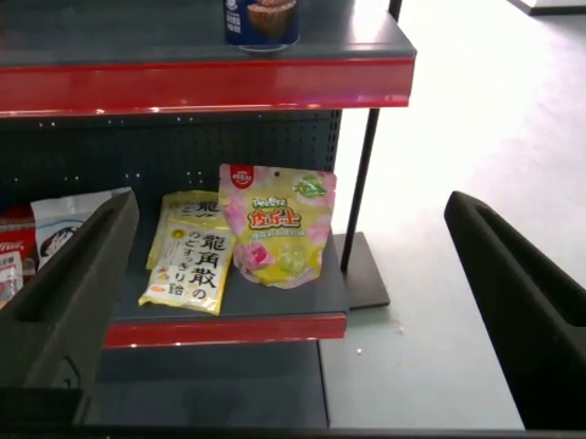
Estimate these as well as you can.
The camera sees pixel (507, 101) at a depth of 2.14 metres.
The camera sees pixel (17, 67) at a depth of 0.30 metres.
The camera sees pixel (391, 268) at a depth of 1.38 metres.
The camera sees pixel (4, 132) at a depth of 0.68 metres.
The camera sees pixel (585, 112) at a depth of 2.14 metres.
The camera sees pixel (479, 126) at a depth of 1.98 metres.
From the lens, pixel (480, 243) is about 0.11 metres away.
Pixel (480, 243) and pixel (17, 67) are 0.36 metres apart.
